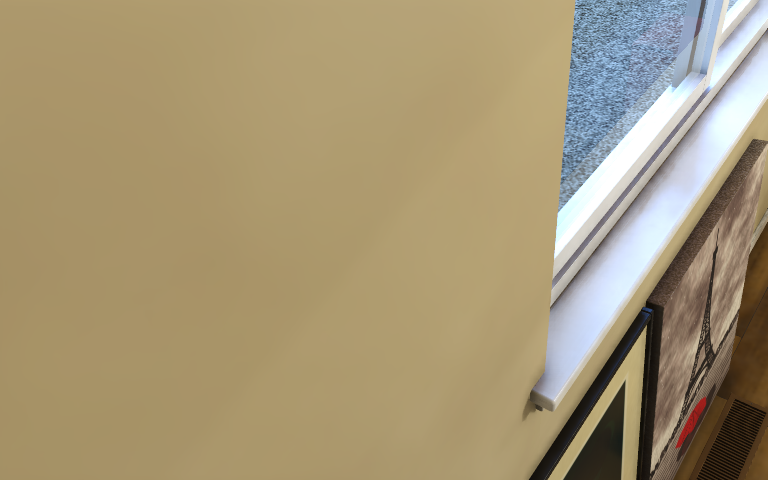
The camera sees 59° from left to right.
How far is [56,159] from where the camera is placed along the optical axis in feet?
0.874

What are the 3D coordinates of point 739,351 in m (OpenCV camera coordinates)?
(1.133, 0.355, 2.183)

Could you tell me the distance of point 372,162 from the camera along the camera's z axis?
43.5 centimetres

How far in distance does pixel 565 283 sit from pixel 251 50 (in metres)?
0.797

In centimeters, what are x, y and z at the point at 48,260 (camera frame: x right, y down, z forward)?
(-13.7, 0.8, 27.9)

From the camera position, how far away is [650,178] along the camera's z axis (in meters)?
1.216

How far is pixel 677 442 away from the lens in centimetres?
178.0

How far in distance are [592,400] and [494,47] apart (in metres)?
0.820

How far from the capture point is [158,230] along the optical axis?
0.318m

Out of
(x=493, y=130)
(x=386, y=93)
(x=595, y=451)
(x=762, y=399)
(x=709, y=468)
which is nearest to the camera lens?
(x=386, y=93)

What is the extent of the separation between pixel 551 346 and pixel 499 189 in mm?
424

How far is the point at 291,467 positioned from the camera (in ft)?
1.603

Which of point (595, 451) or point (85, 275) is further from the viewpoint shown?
point (595, 451)

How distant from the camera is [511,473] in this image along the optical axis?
97.5 centimetres

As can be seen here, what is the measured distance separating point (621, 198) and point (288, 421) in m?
0.827

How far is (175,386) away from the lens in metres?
0.364

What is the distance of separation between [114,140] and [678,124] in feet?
3.930

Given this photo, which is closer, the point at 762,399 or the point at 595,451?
the point at 595,451

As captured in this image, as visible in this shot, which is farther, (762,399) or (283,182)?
(762,399)

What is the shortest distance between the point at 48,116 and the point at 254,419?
0.241 m

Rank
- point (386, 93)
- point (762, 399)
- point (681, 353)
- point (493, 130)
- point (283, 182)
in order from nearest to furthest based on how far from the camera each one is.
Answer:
point (283, 182) < point (386, 93) < point (493, 130) < point (681, 353) < point (762, 399)

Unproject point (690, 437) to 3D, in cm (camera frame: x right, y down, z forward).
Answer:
(85.8, 55.3, 191.6)

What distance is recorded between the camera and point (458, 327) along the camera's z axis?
25.14 inches
